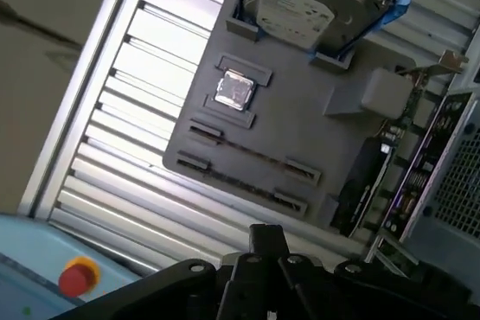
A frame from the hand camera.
[request] Roughly how far is the grey parts tray at (253, 136) from the processor chip at (234, 90) in the actual scene?
[1] 53 mm
[2] 26 mm
[3] 106 mm
[reply] 1
[request] Determine whether the processor chip at (234, 90) is wider than 20 mm.
[1] Yes
[2] No
[reply] 1
[request] For this image, determine the depth of the processor chip at (234, 90).
[1] 507 mm
[2] 352 mm
[reply] 2
[request] Where along the depth axis is the grey parts tray, counting from the camera?
[1] 365 mm
[2] 215 mm
[reply] 1
